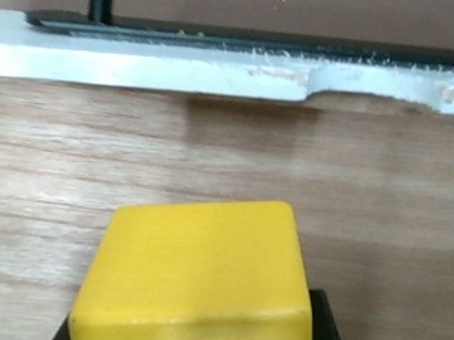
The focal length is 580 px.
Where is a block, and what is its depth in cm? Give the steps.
Pixel: (188, 321)
Endpoints: (70, 332), (309, 332)
Apparent size = 309 - 70 = 239 px
Physical size ~ 5.0 cm
Distance from the camera = focal length * physical size / apparent size = 580 * 5.0 / 239 = 12.1 cm
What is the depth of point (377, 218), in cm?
23.3
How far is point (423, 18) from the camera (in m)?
0.353
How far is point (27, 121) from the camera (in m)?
0.216
